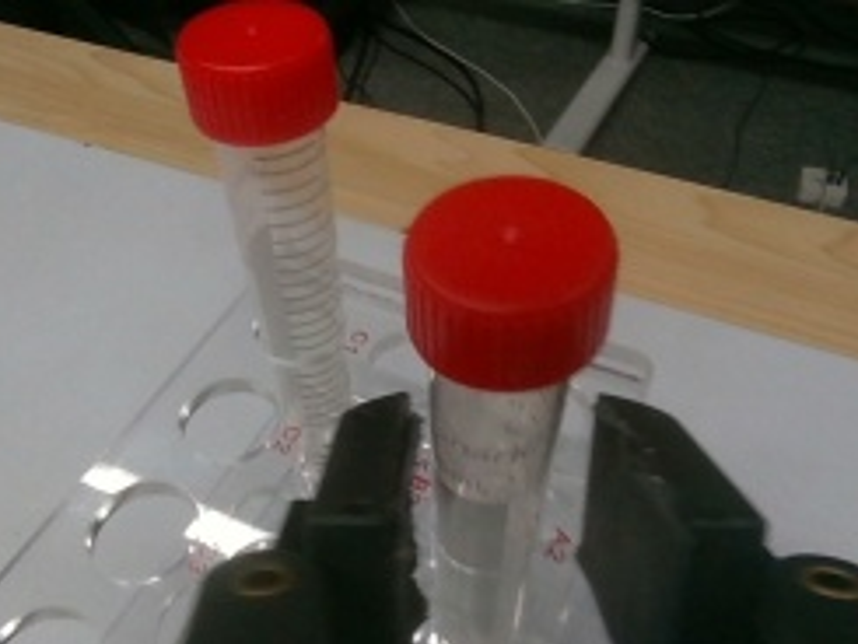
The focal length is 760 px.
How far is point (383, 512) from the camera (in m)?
0.074
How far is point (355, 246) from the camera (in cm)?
26.5
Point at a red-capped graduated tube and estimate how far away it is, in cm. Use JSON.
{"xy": [513, 246], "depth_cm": 7.1}
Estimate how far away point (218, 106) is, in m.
0.100
